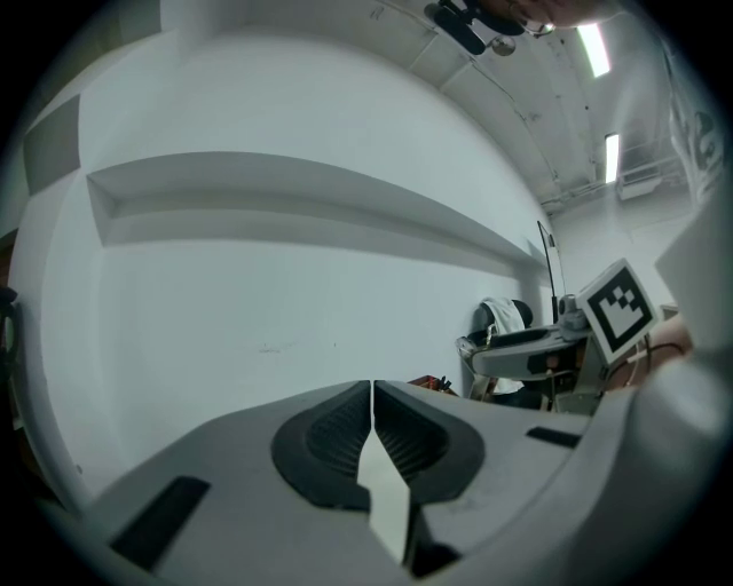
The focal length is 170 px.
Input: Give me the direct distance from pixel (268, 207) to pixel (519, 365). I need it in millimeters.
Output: roughly 630 mm
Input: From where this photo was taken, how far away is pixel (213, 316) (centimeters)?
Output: roughly 34.9 cm
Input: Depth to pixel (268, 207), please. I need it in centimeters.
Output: roughly 44.1 cm
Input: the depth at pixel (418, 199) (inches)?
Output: roughly 20.8 in
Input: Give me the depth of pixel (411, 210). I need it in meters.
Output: roughly 0.592 m
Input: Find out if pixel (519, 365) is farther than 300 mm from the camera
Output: no
